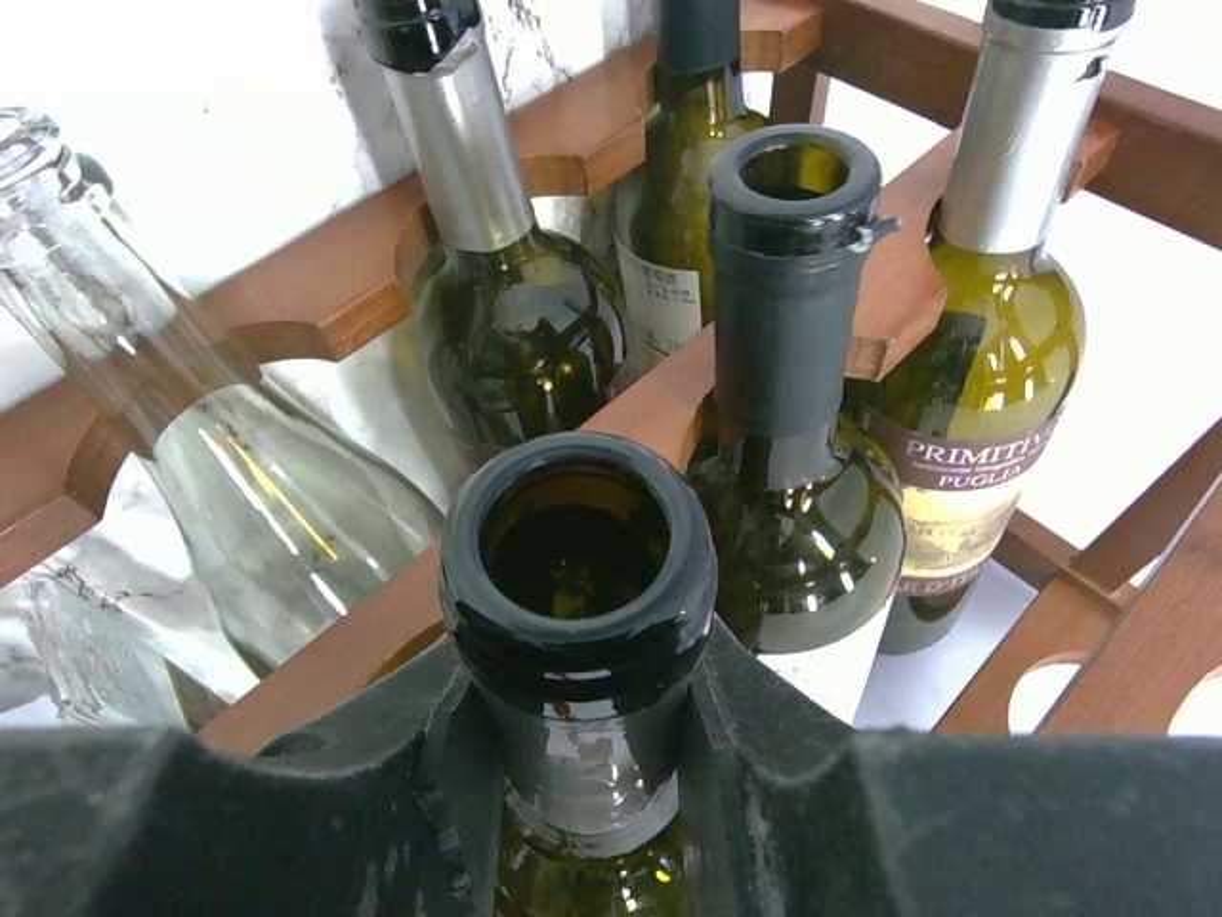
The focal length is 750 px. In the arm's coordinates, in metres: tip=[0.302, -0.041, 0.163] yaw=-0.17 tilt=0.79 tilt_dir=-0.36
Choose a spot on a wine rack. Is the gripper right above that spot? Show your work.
Wine rack: at (319, 297)
Where the gripper would land: (303, 301)
Offset right in the image ≈ 0.006 m
Offset up in the image ≈ -0.004 m
Image right, in the arm's axes = (cos(yaw), sin(yaw)) = (cos(-0.17), sin(-0.17)) = (0.986, -0.169)
Image up, in the arm's axes = (-sin(yaw), cos(yaw)) = (0.169, 0.986)
Move = offset right * image right + offset up * image up = 0.006 * (0.986, -0.169) + (-0.004) * (0.169, 0.986) = (0.005, -0.005) m
New position = tip + move = (0.302, -0.041) + (0.005, -0.005) = (0.307, -0.046) m
Length of the move = sqrt(0.005^2 + (-0.005)^2) = 0.007 m
Lined up (within 0.02 m)? 0.007 < 0.02, so yes
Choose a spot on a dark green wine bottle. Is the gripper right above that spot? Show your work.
Dark green wine bottle: at (799, 495)
Where the gripper would land: (303, 301)
Offset right in the image ≈ 0.044 m
Offset up in the image ≈ -0.005 m
Image right, in the arm's axes = (cos(yaw), sin(yaw)) = (cos(-0.17), sin(-0.17)) = (0.986, -0.169)
Image up, in the arm's axes = (-sin(yaw), cos(yaw)) = (0.169, 0.986)
Move = offset right * image right + offset up * image up = 0.044 * (0.986, -0.169) + (-0.005) * (0.169, 0.986) = (0.043, -0.012) m
New position = tip + move = (0.302, -0.041) + (0.043, -0.012) = (0.345, -0.053) m
Length of the move = sqrt(0.043^2 + (-0.012)^2) = 0.045 m
Lined up (within 0.02 m)? 0.045 >= 0.02, so no
